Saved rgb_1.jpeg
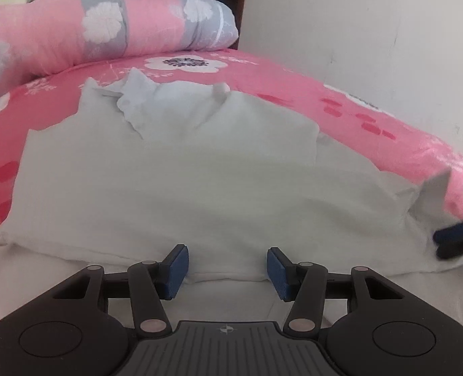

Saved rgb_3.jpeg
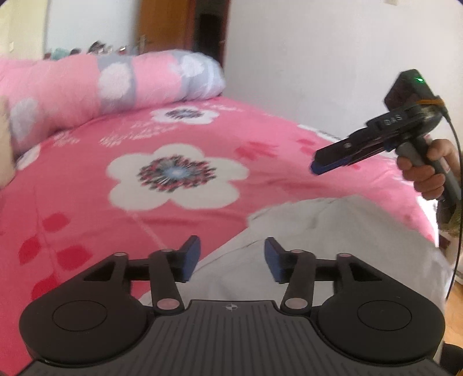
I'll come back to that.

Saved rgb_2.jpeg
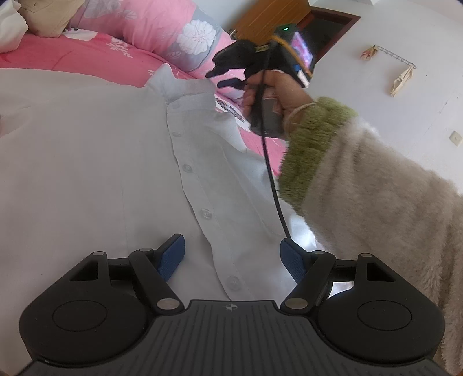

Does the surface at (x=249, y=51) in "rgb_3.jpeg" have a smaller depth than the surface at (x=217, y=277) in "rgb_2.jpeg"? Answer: no
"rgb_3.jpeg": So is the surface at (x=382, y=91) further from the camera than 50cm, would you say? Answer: yes
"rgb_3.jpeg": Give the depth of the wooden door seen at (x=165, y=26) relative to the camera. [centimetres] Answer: 174.6cm
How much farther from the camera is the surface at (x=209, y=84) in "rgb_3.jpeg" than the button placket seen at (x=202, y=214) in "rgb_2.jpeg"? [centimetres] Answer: 64.0cm
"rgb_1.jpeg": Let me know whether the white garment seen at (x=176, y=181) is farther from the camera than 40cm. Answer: no
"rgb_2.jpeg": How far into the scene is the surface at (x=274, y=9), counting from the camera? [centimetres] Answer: 174.9cm
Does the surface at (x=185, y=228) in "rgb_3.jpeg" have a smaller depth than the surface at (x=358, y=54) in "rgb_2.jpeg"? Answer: yes
